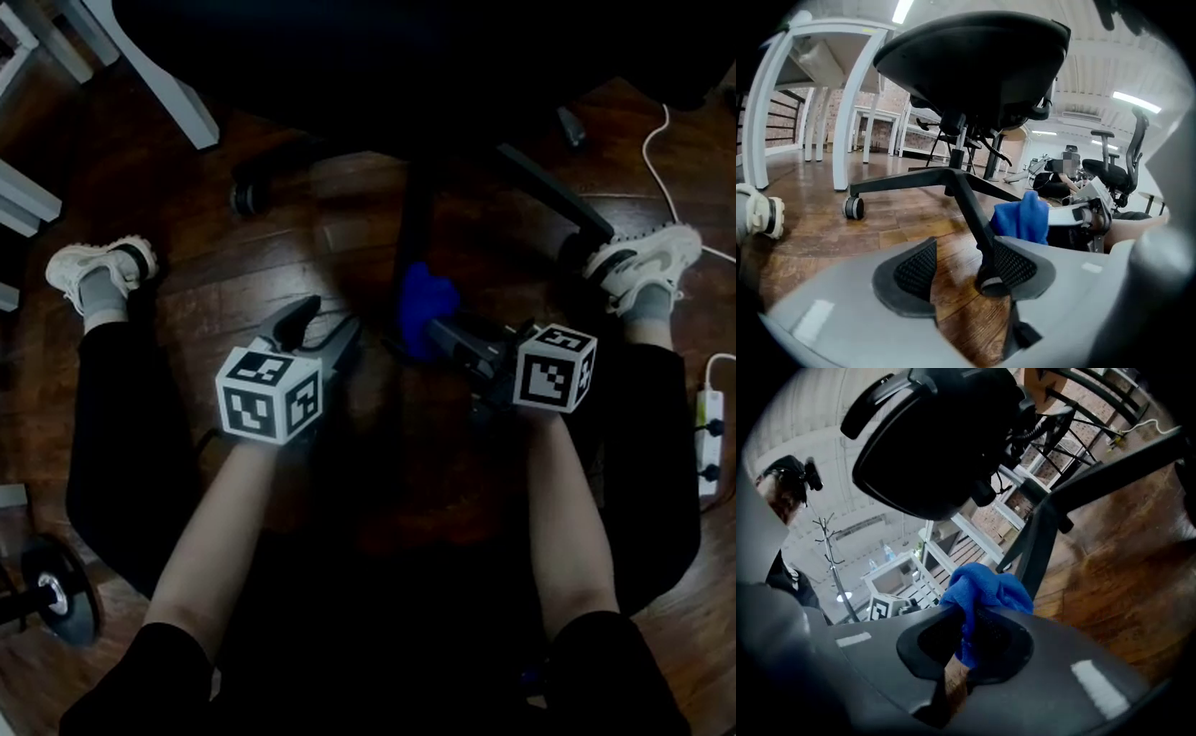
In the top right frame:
Q: Find which of the bunched blue cloth located at [1023, 219] and the spot at [893, 143] lies farther from the camera.
A: the spot at [893, 143]
Q: Which is more close to camera, the spot at [971, 149] or the spot at [968, 255]?
A: the spot at [968, 255]
Q: The spot at [1017, 130] and the spot at [941, 210]: which one is nearer to the camera?
A: the spot at [941, 210]
Q: Would the spot at [906, 132] be more than 500 centimetres from the camera in this shot? True or false?
A: false
Q: Report the depth value at the spot at [886, 138]. Report lengths in cm. Round it. Don't use digits.
A: one hundred ninety-five centimetres
